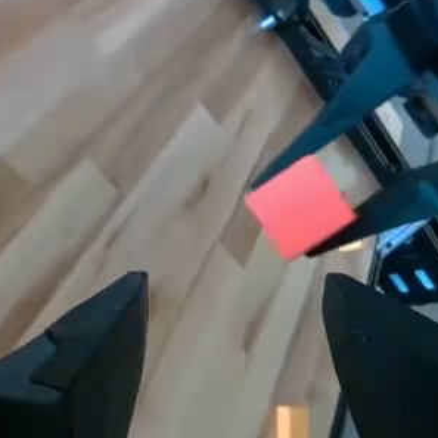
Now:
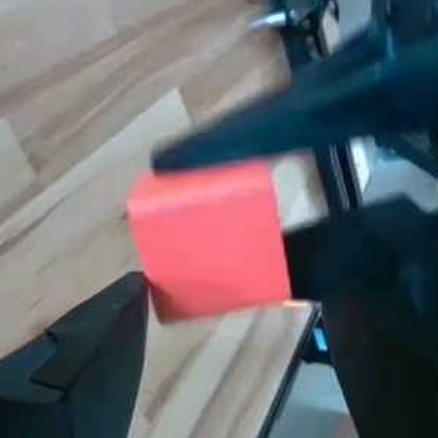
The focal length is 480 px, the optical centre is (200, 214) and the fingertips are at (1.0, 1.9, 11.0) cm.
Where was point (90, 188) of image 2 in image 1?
[157, 190]
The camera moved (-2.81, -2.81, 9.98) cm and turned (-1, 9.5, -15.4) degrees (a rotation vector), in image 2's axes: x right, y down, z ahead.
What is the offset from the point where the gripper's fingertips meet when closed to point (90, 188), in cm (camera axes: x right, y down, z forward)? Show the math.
Match in image 1: (157, 190)
Lens distortion: small
Without the rotation = (157, 190) rotated by (1, -9.5, 15.4) degrees = (85, 159)
Shift in y = 159 − 188 = -29 px
Pixels from centre = 159 − 214 = -55 px
Depth = (focal length × move down − pixels from centre × move ahead) / shift = (480 × (-2.81) − (-55) × 9.98) / (-29) = (-1348.8 − (-548.9)) / (-29) = -799.9 / (-29) = 27.6 cm
Right of the camera = (x − centre x) × depth / focal length = (90 − 200) × 27.6 / 480 = -6.3 cm
Down from the camera = (y − centre y) × depth / focal length = (188 − 214) × 27.6 / 480 = -1.5 cm
From the fingertips = (right, down, depth) − fingertips = (-6.3, -1.5, 27.6) − (1.0, 1.9, 11.0) = (-7.3, -3.4, 16.6) cm
Is that point where the fingertips would close? no
